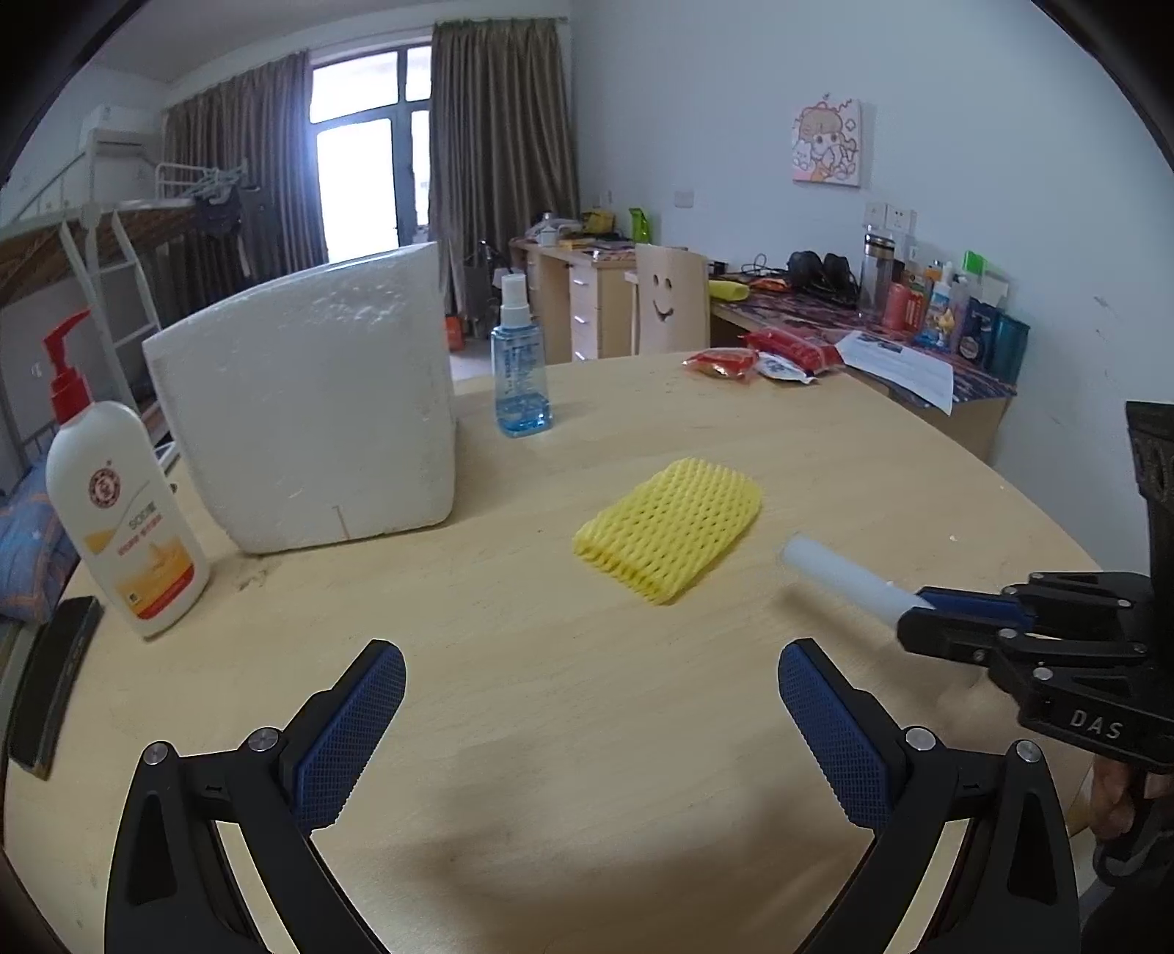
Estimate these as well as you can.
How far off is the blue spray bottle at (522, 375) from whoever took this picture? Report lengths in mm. 335mm
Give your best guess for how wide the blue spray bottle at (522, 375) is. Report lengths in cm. 4.1cm
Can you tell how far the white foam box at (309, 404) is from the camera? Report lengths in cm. 19.6cm
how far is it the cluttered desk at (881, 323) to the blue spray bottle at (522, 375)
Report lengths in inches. 35.5in
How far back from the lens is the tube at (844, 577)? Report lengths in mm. 171mm
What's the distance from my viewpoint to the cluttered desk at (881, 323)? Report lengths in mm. 797mm
